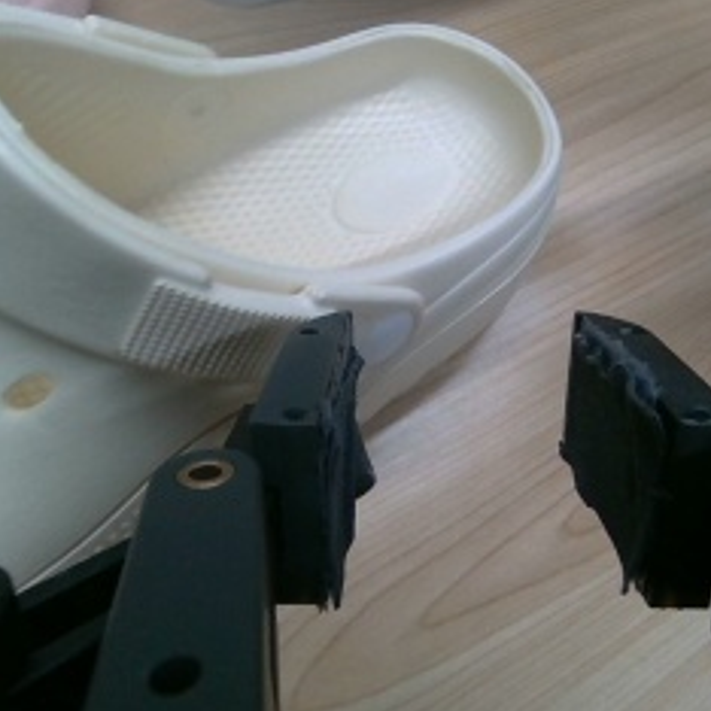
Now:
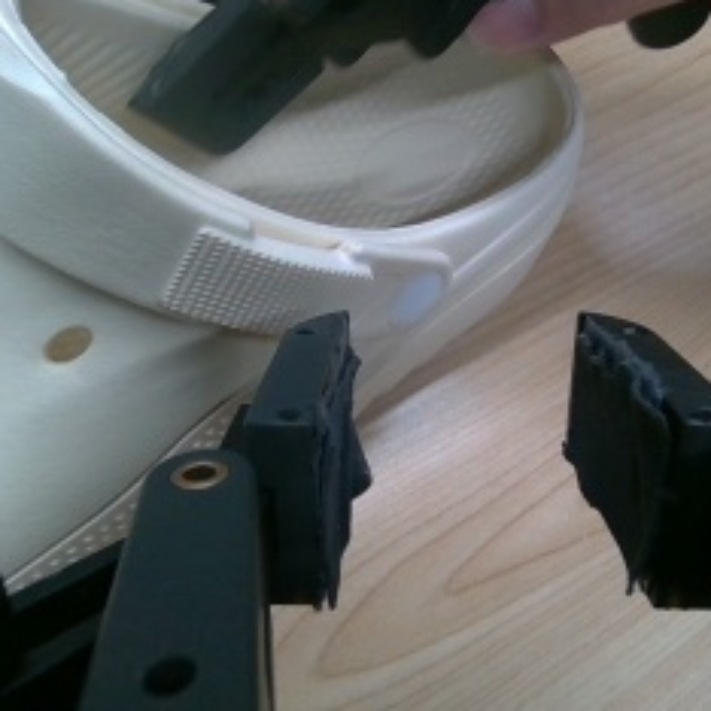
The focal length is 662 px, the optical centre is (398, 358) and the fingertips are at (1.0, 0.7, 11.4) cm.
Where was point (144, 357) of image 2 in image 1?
[105, 403]
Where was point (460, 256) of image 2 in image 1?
[432, 292]
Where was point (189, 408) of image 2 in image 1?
[153, 453]
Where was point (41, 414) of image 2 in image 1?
[2, 460]
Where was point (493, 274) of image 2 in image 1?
[471, 306]
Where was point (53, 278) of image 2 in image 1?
[11, 327]
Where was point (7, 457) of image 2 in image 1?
out of view
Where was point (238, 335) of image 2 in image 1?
[197, 382]
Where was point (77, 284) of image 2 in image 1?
[35, 333]
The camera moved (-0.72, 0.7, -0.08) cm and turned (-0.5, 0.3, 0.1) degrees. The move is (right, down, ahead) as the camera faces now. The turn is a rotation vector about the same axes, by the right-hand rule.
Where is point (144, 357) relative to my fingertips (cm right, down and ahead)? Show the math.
Match in image 1: (105, 403)
Lens distortion: small
Corrected for the turn = (105, 403) rotated by (0.5, -0.3, -0.1) degrees = (101, 398)
Shift in x = 101 - 144 = -43 px
Pixels from centre = 101 - 398 = -297 px
Depth = (focal length · move right - pixels from centre · move ahead) / shift = (662 · (-0.72) - (-297) · (-0.08)) / (-43) = (-476.64 - 23.76) / (-43) = -500.4 / (-43) = 11.6 cm
Right of the camera = (x - centre x) · depth / focal length = (144 - 398) · 11.6 / 662 = -4.5 cm
Down from the camera = (y - centre y) · depth / focal length = (357 - 358) · 11.6 / 662 = 0.0 cm
From the fingertips = (right, down, depth) - fingertips = (-4.5, 0.0, 11.6) - (1.0, 0.7, 11.4) = (-5.5, -0.7, 0.2) cm
Would closing now pinch that exact spot? no
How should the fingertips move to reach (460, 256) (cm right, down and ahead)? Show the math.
Match in image 1: (432, 292)
Lens distortion: small
Corrected for the turn = (432, 292) rotated by (0.5, -0.3, -0.1) degrees = (428, 286)
Shift in x = 428 - 460 = -32 px
Pixels from centre = 428 - 398 = 30 px
Depth = (focal length · move right - pixels from centre · move ahead) / shift = (662 · (-0.72) - 30 · (-0.08)) / (-32) = (-476.64 - (-2.4)) / (-32) = -474.24 / (-32) = 14.8 cm
Right of the camera = (x - centre x) · depth / focal length = (460 - 398) · 14.8 / 662 = 1.4 cm
Down from the camera = (y - centre y) · depth / focal length = (256 - 358) · 14.8 / 662 = -2.3 cm
From the fingertips = (right, down, depth) - fingertips = (1.4, -2.3, 14.8) - (1.0, 0.7, 11.4) = (0.4, -3.0, 3.4) cm
Would closing now pinch that exact spot? no
